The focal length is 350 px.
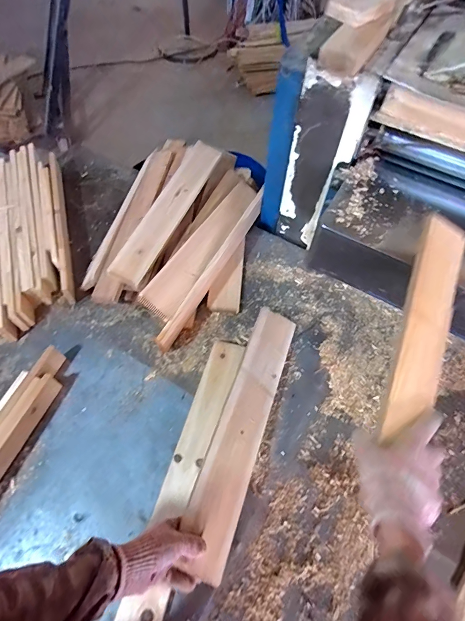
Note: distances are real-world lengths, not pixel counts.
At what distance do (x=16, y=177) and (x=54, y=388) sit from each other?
2.005 feet

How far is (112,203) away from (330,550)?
956 millimetres

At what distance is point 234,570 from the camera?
58.9 cm

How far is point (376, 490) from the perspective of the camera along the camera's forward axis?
1.338 ft

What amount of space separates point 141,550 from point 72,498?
0.24 metres

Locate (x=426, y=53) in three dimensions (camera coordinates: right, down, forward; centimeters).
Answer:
(33.6, -44.4, 61.0)

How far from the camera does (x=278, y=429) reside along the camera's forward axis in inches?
27.75

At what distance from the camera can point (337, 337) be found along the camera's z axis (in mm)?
807

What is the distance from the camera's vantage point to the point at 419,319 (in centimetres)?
52.0

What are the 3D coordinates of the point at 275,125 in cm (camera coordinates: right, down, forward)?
(9.2, -39.1, 74.9)

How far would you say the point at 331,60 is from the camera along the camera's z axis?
1.808 feet

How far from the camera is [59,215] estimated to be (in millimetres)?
907

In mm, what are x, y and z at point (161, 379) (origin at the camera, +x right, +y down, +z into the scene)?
(-151, 147, 751)

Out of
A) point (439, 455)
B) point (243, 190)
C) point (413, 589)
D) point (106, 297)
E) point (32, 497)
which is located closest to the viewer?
point (413, 589)

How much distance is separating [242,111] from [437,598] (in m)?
2.27

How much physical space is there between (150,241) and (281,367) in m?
0.41

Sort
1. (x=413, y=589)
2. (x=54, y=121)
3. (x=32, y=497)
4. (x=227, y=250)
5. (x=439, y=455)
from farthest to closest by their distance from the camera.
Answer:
(x=54, y=121) → (x=227, y=250) → (x=32, y=497) → (x=439, y=455) → (x=413, y=589)

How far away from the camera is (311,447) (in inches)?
27.16

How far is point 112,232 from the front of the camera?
88.6 centimetres

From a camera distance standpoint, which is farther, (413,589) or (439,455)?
(439,455)

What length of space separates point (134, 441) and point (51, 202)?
2.148 ft

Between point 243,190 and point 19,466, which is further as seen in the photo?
point 243,190

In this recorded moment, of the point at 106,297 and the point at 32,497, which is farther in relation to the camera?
the point at 106,297
